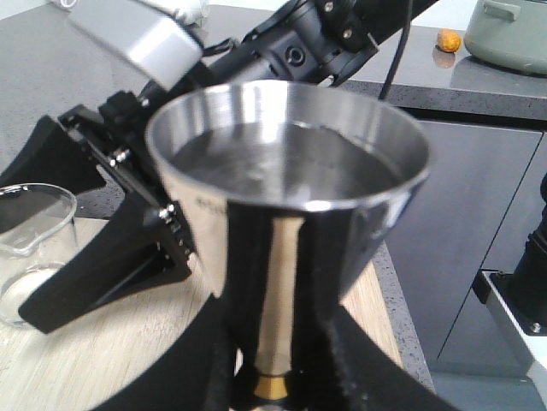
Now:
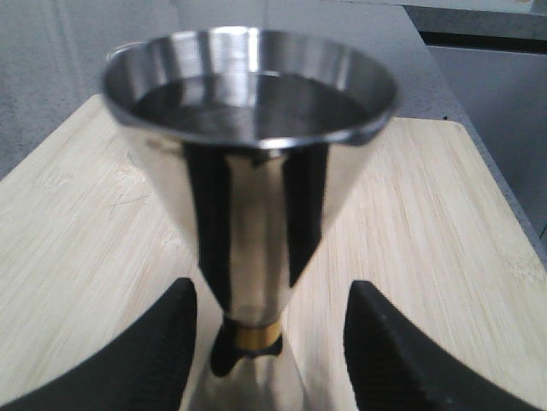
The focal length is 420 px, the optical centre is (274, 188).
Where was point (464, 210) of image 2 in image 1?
hidden
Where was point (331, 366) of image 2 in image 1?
out of view
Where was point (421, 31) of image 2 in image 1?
hidden
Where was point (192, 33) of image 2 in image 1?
moved
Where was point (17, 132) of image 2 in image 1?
out of view
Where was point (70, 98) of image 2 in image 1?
out of view
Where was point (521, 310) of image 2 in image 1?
out of view
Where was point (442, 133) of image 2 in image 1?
hidden
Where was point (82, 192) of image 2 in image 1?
out of view
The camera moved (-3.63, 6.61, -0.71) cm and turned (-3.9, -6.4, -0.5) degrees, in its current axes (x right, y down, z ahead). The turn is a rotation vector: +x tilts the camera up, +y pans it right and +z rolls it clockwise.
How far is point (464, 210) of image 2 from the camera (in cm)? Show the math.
In image 1: hidden, so can't triangulate
Estimated depth ≈ 22.7 cm
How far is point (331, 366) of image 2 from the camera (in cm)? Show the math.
In image 1: out of view, so can't triangulate
Estimated depth ≈ 14.9 cm
